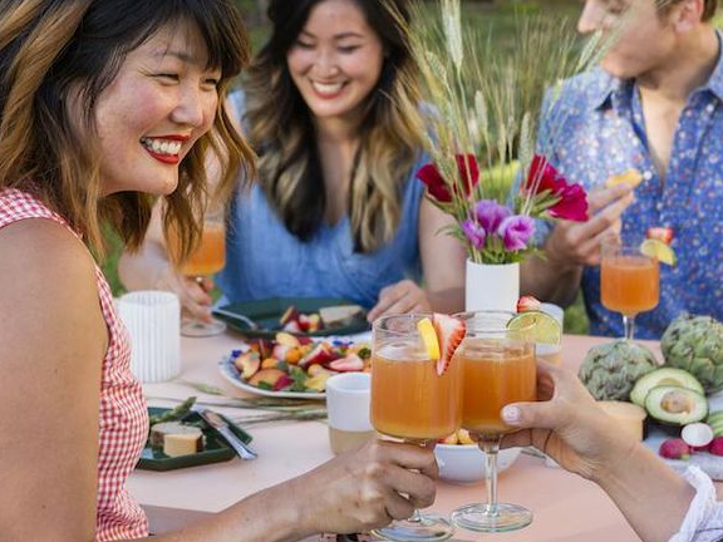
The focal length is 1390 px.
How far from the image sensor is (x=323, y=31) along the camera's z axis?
3.55m

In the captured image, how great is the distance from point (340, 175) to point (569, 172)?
723 millimetres

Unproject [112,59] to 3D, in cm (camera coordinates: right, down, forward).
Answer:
(-33, -28, 185)

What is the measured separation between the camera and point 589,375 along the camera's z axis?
261 centimetres

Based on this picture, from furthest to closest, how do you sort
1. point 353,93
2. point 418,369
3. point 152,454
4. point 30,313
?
1. point 353,93
2. point 152,454
3. point 418,369
4. point 30,313

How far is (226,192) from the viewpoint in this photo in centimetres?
262

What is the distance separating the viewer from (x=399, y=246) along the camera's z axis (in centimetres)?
368

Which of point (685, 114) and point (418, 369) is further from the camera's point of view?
point (685, 114)

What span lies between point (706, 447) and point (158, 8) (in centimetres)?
119

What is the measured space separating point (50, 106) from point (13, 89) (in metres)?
0.07

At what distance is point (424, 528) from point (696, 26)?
214 centimetres

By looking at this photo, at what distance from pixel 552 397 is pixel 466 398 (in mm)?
135

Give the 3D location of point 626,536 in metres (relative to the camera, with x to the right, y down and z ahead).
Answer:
(0.39, 0.39, 2.08)

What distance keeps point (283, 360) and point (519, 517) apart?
2.50 feet

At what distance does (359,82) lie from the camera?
140 inches

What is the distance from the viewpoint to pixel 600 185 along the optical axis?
3.94 m

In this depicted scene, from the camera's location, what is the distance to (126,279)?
3.46 m

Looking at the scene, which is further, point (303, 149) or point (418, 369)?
point (303, 149)

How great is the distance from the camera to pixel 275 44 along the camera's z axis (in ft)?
12.0

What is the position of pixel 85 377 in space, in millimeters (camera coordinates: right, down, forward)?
(-336, 129, 1692)

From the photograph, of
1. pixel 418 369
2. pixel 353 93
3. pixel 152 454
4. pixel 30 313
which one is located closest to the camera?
pixel 30 313

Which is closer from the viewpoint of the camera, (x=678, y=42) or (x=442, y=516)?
(x=442, y=516)

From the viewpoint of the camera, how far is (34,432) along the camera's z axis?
5.39 feet
